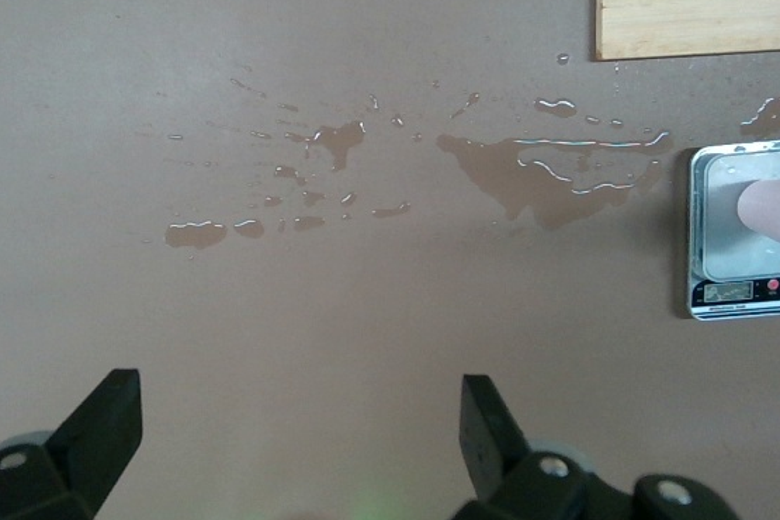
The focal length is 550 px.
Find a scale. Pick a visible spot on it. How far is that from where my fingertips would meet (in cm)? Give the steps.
Where the fingertips would meet: pixel (301, 404), depth ≈ 16.4 cm
Scale: pixel (732, 262), depth ≈ 60.0 cm
Forward = object depth - fingertip depth = 60.0 - 16.4 = 43.6 cm
Right of the fingertips ≈ 45.2 cm
Down from the fingertips ≈ 0.8 cm
Distance = √(forward² + right² + down²) = √(43.6² + 45.2² + 0.8²) = 62.8 cm
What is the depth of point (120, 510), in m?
0.710
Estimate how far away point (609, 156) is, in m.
0.618
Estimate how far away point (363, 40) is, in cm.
59.9
